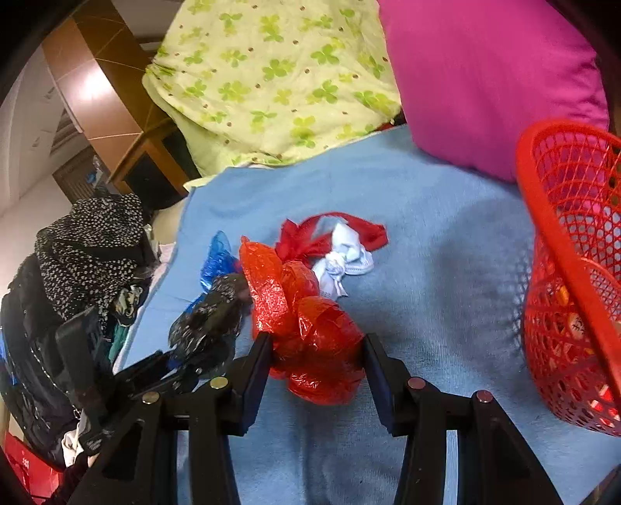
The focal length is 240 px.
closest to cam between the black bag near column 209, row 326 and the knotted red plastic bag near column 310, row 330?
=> the knotted red plastic bag
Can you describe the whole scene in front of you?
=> I'm looking over a surface covered with a blue cloth, with several crumpled plastic bags in the middle and a red mesh basket on the right. Behind them are a bright pink pillow and a pale yellow-green fabric with a clover pattern. Dark clothes or bags are piled on the left, near a brown wooden piece of furniture.
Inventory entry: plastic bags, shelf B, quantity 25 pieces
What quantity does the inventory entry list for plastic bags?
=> 25 pieces
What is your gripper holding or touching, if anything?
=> A crumpled, shiny orange-red plastic bag is between my gripper's jaws.
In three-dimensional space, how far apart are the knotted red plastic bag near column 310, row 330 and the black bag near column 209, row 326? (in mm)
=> 130 mm
